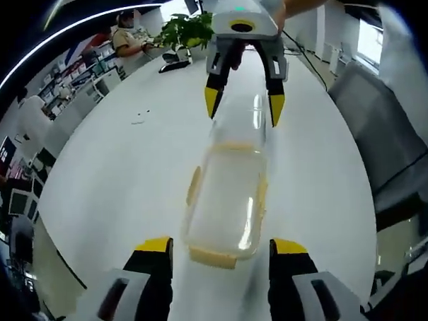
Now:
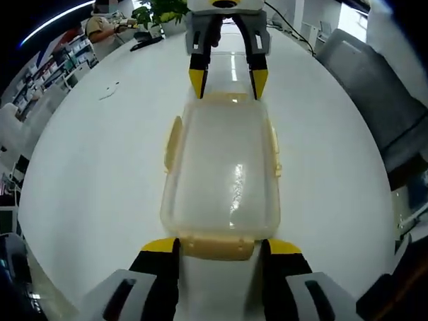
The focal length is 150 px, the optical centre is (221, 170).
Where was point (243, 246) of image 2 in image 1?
[229, 260]
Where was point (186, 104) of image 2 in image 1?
[205, 151]
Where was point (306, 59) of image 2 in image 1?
[318, 96]
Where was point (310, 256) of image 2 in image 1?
hidden
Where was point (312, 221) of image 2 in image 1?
hidden
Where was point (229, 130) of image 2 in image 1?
[235, 177]
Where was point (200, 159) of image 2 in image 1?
[211, 198]
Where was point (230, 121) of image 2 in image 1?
[237, 170]
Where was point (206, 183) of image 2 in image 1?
[214, 216]
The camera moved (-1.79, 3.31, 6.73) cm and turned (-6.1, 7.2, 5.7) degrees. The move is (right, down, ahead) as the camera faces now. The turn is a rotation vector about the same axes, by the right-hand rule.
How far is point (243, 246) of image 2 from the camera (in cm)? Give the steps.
In image 1: (229, 260)
Lens distortion: too large to triangulate
Estimated depth ≈ 11.2 cm
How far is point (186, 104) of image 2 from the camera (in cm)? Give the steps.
In image 1: (205, 151)
Lens distortion: too large to triangulate
Estimated depth ≈ 20.4 cm
